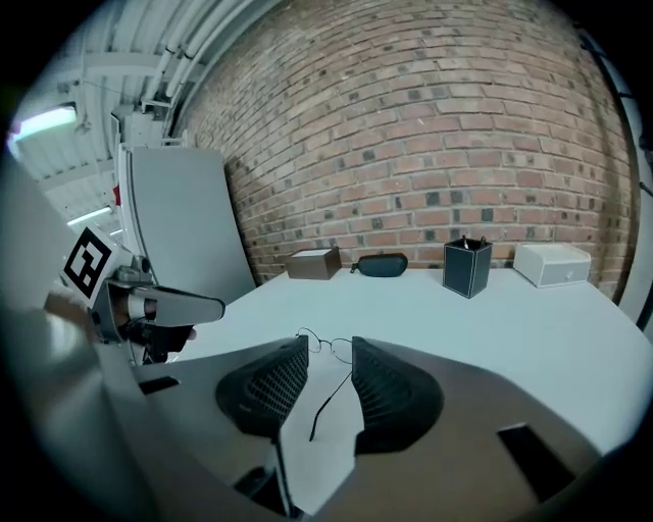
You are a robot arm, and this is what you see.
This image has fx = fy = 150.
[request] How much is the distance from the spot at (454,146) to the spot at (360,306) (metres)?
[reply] ~0.55 m.
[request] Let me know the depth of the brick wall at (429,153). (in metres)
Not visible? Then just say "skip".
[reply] ~0.37 m.
